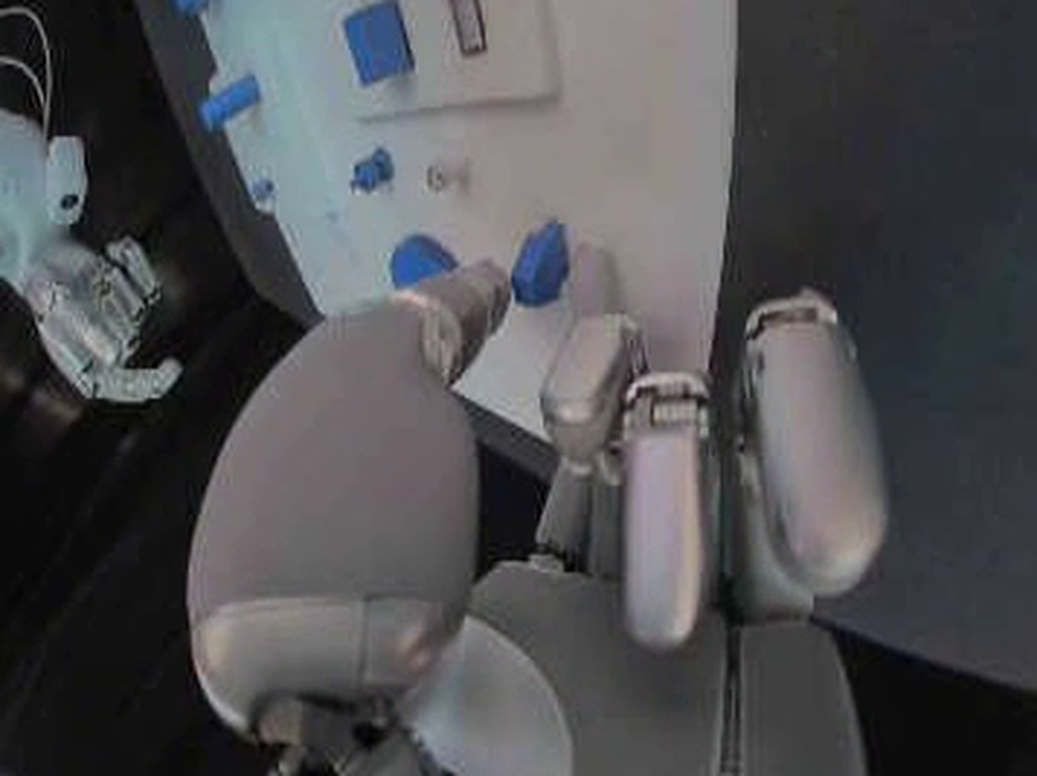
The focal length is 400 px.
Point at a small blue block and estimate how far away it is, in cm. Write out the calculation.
Location: (379, 42)
Endpoints: (367, 8), (390, 77)
Apparent size = √((390 − 367)² + (77 − 8)²) = 73 px
True size ≈ 2.3 cm
Depth = focal length × true size ÷ apparent size = 400 × 2.3 ÷ 73 = 12.6 cm
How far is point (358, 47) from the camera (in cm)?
12.0
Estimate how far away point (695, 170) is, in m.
0.108
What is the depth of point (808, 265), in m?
0.104
